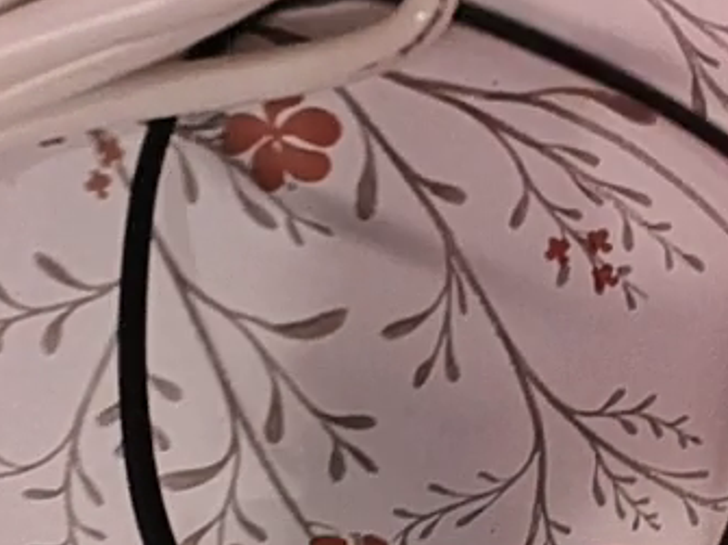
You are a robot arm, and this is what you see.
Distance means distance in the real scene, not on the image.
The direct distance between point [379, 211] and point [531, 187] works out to 0.022 meters.
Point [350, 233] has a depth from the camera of 0.108 meters.
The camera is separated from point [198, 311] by 0.110 meters.
